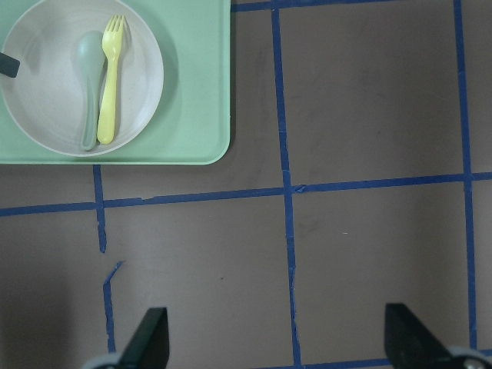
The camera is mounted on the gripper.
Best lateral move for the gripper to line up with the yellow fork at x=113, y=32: left.
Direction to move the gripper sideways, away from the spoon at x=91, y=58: right.
